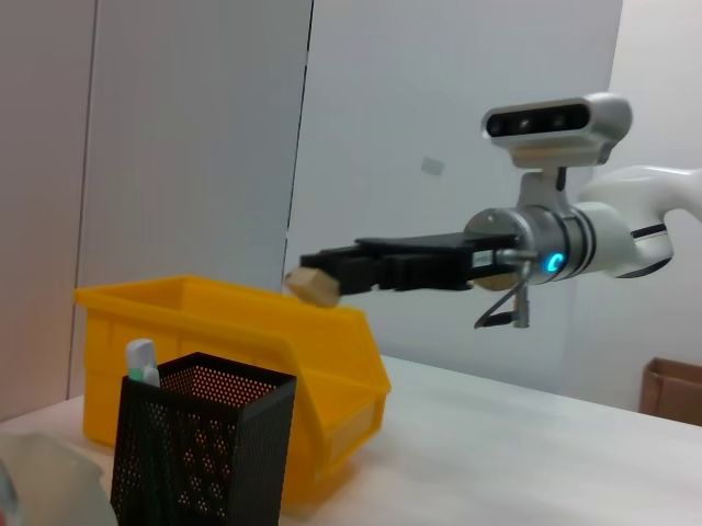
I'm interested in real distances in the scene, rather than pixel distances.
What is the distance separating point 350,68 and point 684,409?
195.4cm

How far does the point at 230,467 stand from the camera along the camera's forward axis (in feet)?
1.100

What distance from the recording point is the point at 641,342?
2.539 m

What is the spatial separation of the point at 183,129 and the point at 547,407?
0.505m

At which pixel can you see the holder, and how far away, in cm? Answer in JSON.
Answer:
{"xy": [204, 453], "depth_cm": 34.0}

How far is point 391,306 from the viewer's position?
36.33 inches

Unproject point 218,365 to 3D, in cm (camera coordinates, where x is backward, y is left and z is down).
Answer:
(-41.2, 7.7, 6.1)

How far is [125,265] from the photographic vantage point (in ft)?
2.142

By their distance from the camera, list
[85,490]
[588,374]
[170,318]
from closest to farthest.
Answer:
[85,490] < [170,318] < [588,374]

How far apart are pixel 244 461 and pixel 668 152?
2.436 meters

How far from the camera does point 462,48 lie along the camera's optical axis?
865mm

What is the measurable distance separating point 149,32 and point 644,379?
2.283 meters

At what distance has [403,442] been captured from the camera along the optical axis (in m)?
0.606

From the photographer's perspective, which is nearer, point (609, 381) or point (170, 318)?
point (170, 318)

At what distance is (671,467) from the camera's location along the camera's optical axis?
2.052 feet

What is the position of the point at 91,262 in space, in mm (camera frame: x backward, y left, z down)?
(-611, 229, -4)

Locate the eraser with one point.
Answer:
(313, 287)

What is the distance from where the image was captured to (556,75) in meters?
0.833

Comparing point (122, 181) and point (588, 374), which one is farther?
point (588, 374)
